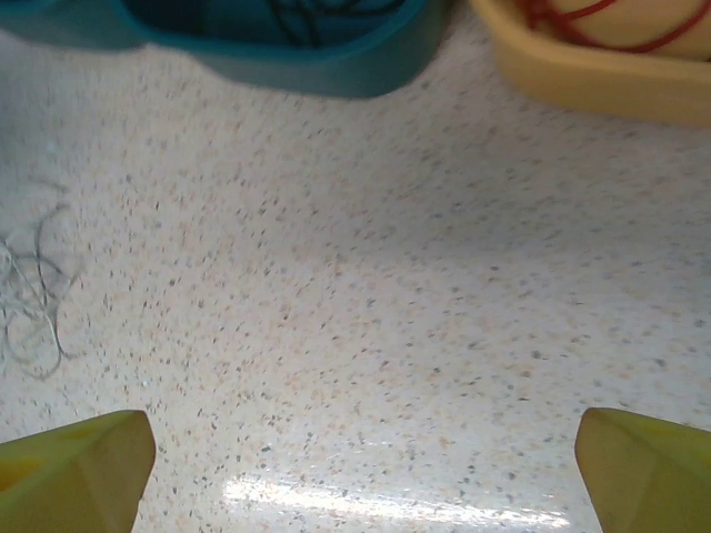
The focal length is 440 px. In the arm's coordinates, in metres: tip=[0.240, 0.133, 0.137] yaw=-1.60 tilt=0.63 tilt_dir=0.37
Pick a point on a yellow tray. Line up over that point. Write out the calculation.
Yellow tray: at (648, 88)
Going straight down, the gripper lands at: (433, 368)
Gap right in the image ≈ 0.084 m
Gap up in the image ≈ 0.102 m
Image right, in the arm's axes = (cos(yaw), sin(yaw)) = (cos(-1.60), sin(-1.60)) = (-0.029, -1.000)
Image up, in the arm's axes = (-sin(yaw), cos(yaw)) = (1.000, -0.029)
Move = gap right * image right + gap up * image up = 0.084 * (-0.029, -1.000) + 0.102 * (1.000, -0.029) = (0.100, -0.087) m
Goal = tip + move = (0.240, 0.133) + (0.100, -0.087) = (0.340, 0.046) m
Distance to move = sqrt(0.100^2 + (-0.087)^2) = 0.133 m
Lined up to begin with (within 0.02 m)? 0.133 >= 0.02, so no
